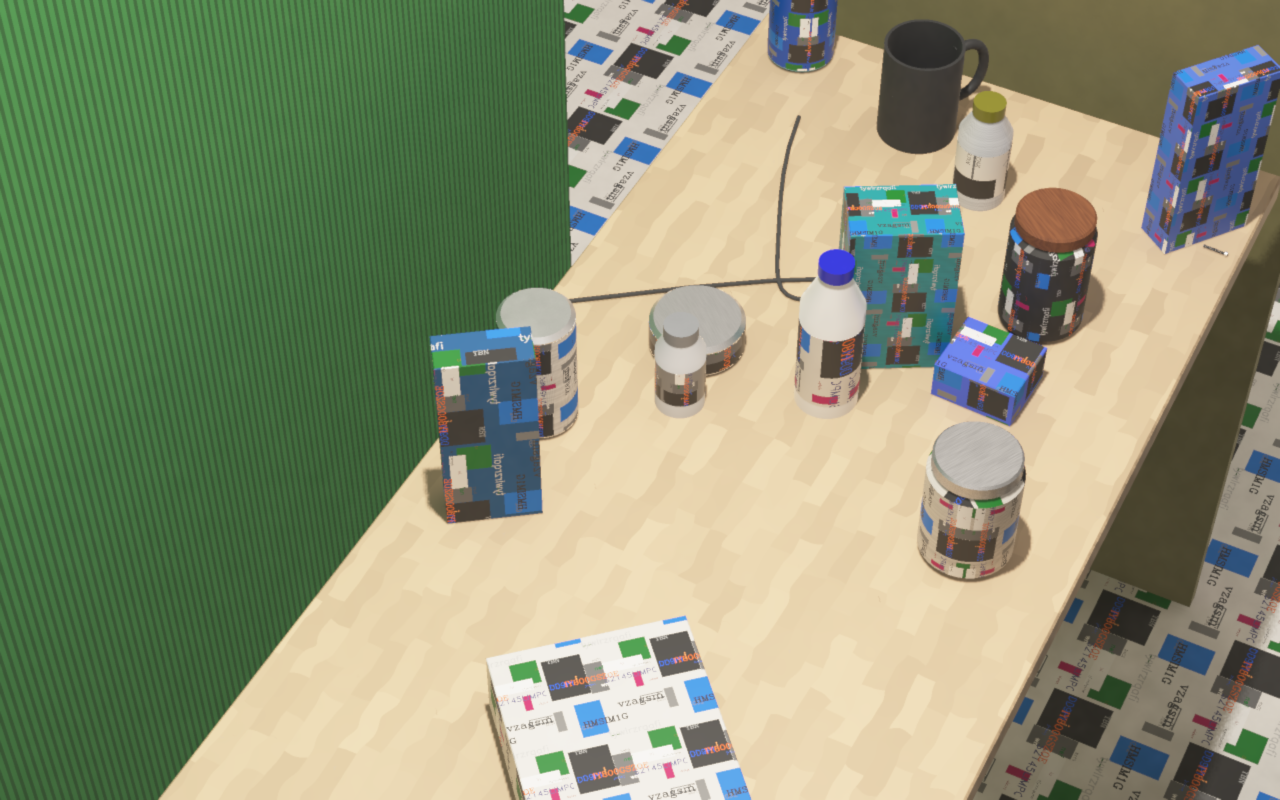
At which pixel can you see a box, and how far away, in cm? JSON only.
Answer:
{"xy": [488, 423], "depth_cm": 191.8}

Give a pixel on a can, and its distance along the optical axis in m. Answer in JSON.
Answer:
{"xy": [711, 318], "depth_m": 2.113}

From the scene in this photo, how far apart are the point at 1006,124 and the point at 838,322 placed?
0.33 m

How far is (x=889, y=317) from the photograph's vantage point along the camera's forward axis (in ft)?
6.80

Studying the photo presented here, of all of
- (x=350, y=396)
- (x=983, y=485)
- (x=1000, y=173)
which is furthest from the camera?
(x=350, y=396)

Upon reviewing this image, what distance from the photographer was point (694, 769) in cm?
176.4

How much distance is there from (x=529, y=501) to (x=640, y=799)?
333 millimetres

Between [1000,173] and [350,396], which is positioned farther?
[350,396]

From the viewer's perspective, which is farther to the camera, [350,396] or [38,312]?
[350,396]

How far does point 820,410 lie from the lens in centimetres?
207.3

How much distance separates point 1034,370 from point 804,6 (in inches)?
18.55

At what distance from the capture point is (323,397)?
2404 millimetres

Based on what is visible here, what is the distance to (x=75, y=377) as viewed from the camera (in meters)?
1.98

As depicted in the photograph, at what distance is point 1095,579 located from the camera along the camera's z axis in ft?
9.58

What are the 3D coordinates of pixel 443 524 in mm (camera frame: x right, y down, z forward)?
(-162, 103, 2000)

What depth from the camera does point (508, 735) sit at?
1785 millimetres

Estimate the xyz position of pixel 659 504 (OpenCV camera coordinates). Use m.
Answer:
(0.016, 0.087, 2.015)

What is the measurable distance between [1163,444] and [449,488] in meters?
1.06

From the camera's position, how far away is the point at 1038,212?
2.07 metres
